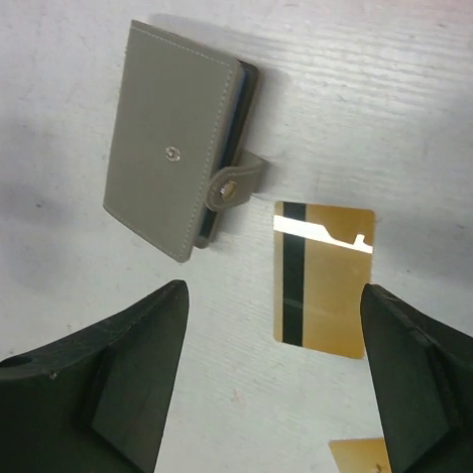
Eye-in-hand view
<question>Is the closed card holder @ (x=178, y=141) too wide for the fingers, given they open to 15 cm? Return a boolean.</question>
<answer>false</answer>
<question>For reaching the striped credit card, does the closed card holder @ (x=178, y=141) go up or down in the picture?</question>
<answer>down</answer>
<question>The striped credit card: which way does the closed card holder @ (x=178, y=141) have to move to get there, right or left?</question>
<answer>right</answer>
